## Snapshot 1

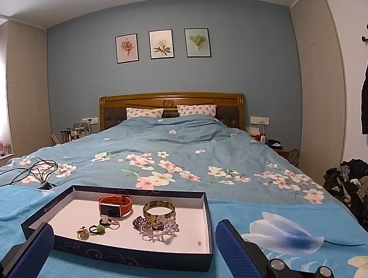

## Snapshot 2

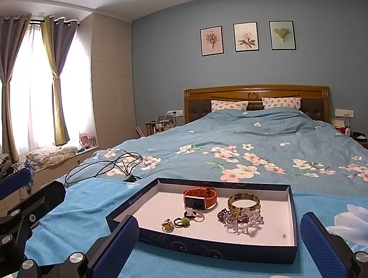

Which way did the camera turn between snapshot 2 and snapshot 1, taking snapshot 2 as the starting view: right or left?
right
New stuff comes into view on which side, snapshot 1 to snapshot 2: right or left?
left
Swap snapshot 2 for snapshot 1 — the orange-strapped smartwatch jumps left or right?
left
